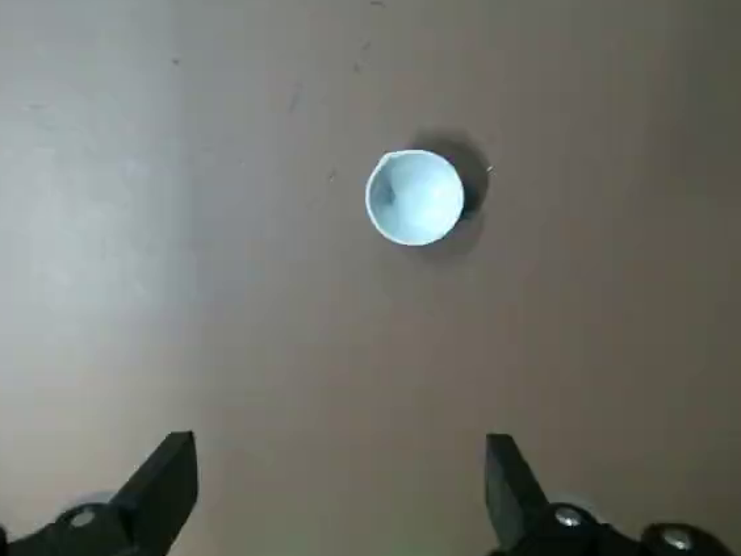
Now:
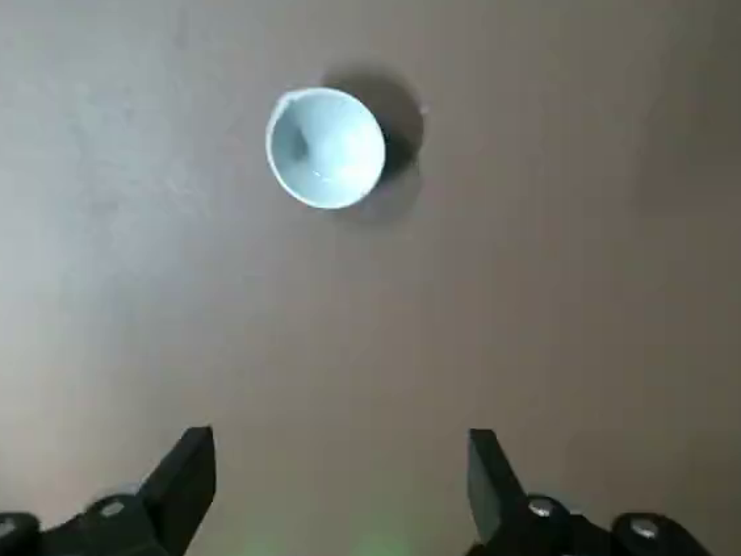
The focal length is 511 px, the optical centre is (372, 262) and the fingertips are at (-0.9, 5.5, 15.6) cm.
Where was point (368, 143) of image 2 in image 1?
[449, 193]
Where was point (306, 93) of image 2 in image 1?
[402, 154]
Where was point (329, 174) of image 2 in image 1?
[412, 217]
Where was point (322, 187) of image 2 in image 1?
[407, 228]
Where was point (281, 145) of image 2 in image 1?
[376, 195]
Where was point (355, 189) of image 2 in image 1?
[436, 230]
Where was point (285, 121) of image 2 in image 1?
[381, 176]
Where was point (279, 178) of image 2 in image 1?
[374, 221]
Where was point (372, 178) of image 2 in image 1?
[453, 221]
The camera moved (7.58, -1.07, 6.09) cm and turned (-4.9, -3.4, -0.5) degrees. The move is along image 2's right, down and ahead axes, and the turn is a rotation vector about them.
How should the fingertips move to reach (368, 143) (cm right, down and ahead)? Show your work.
Same point in image 1: (449, 193)
Lens distortion: small
Corrected for the turn = (449, 193) rotated by (4.9, 3.4, 0.5) degrees = (483, 148)
Parallax in x = 483 - 368 = 115 px
Pixels from centre = 483 - 372 = 111 px
Depth = (focal length × move right - pixels from centre × move ahead) / parallax = (511 × 7.58 - 111 × 6.09) / 115 = (3873.38 - 675.99) / 115 = 3197.39 / 115 = 27.8 cm
Right of the camera = (x - centre x) × depth / focal length = (368 - 372) × 27.8 / 511 = -0.2 cm
Down from the camera = (y - centre y) × depth / focal length = (143 - 262) × 27.8 / 511 = -6.5 cm
Offset = (right, down, depth) - fingertips = (-0.2, -6.5, 27.8) - (-0.9, 5.5, 15.6) = (0.7, -12.0, 12.2) cm
Between the fingers? no
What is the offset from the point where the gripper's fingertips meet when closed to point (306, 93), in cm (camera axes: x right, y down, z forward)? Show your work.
Same point in image 1: (402, 154)
Lens distortion: small
Corrected for the turn = (402, 154) rotated by (4.9, 3.4, 0.5) degrees = (435, 107)
Parallax in x = 435 - 306 = 129 px
Pixels from centre = 435 - 372 = 63 px
Depth = (focal length × move right - pixels from centre × move ahead) / parallax = (511 × 7.58 - 63 × 6.09) / 129 = (3873.38 - 383.67) / 129 = 3489.71 / 129 = 27.1 cm
Right of the camera = (x - centre x) × depth / focal length = (306 - 372) × 27.1 / 511 = -3.5 cm
Down from the camera = (y - centre y) × depth / focal length = (93 - 262) × 27.1 / 511 = -9.0 cm
Offset = (right, down, depth) - fingertips = (-3.5, -9.0, 27.1) - (-0.9, 5.5, 15.6) = (-2.6, -14.5, 11.5) cm
Between the fingers? no
